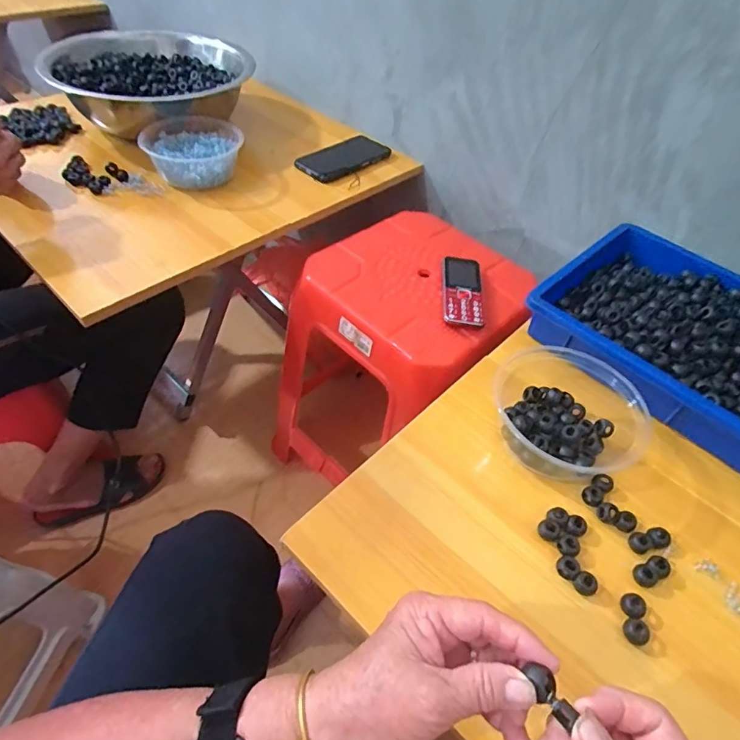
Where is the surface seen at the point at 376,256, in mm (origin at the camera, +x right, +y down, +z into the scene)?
(10, -164, 694)

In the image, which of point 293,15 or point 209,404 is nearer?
point 293,15

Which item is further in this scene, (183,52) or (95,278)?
(183,52)

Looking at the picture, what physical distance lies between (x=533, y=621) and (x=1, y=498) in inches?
37.99

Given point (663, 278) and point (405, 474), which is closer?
point (405, 474)

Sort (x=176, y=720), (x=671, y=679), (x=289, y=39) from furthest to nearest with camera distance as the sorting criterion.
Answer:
(x=289, y=39), (x=671, y=679), (x=176, y=720)

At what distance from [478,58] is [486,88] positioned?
39 mm

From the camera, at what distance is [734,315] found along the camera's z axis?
0.529m

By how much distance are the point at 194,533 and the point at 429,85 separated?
72.8 centimetres

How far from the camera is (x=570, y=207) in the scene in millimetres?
698

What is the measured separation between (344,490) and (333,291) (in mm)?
313

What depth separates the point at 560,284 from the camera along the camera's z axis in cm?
60.1

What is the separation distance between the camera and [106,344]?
76.9 centimetres

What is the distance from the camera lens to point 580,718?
8.65 inches

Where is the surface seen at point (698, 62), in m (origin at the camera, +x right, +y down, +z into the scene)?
(0.355, -0.333, 0.521)

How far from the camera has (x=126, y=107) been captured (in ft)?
2.505

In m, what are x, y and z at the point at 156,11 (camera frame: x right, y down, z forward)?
(-0.566, -0.949, 1.277)

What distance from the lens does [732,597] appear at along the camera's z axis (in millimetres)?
380

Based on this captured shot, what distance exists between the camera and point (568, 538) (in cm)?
39.5

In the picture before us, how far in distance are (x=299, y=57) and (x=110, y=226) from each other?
56.6cm

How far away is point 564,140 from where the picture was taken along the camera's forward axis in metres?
0.657

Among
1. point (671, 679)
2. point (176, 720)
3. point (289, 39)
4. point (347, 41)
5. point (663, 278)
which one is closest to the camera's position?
point (176, 720)

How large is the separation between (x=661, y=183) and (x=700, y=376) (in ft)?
0.891
